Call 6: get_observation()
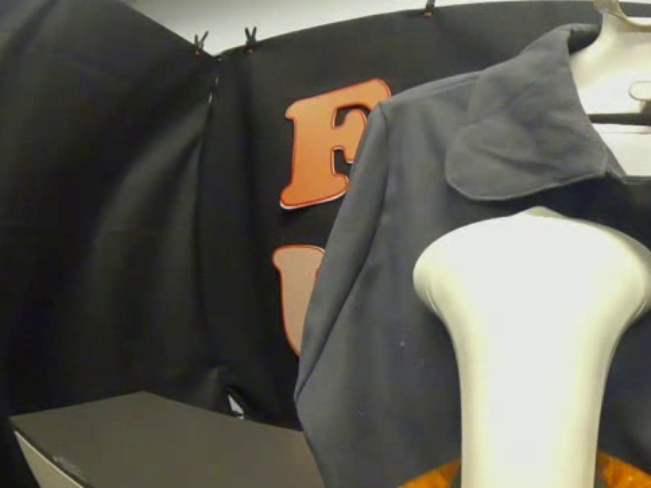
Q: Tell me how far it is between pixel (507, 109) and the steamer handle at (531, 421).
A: Approx. 7.6 inches
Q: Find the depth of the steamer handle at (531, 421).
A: Approx. 3.7 inches
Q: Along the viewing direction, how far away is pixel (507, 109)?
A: Approx. 8.6 inches
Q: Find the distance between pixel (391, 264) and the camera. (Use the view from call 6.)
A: Approx. 9.3 inches
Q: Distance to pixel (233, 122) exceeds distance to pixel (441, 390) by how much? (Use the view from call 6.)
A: Approx. 38.4 inches
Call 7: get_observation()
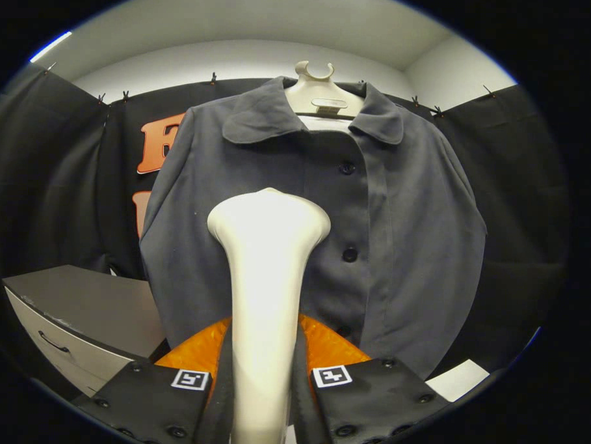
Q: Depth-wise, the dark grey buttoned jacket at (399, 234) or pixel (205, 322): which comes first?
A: Pixel (205, 322)
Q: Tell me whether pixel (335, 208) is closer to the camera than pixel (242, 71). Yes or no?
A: Yes
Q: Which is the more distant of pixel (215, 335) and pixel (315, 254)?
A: Pixel (315, 254)
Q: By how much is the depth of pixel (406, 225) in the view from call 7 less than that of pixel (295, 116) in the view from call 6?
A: 34.8 inches
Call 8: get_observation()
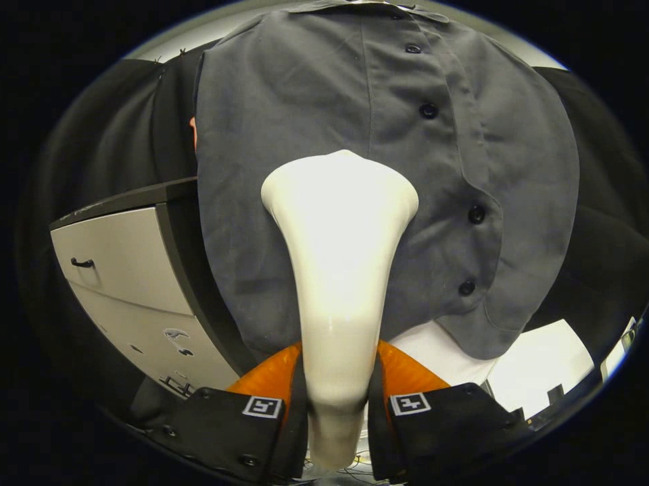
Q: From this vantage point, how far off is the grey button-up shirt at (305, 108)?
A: Approx. 6.2 inches
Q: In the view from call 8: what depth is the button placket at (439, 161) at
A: Approx. 6.0 inches
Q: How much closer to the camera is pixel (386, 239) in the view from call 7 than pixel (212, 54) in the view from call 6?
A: 43.7 inches
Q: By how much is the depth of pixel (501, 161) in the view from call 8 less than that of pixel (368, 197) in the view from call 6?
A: 4.4 inches
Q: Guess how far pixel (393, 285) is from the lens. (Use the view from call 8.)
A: Approx. 7.2 inches
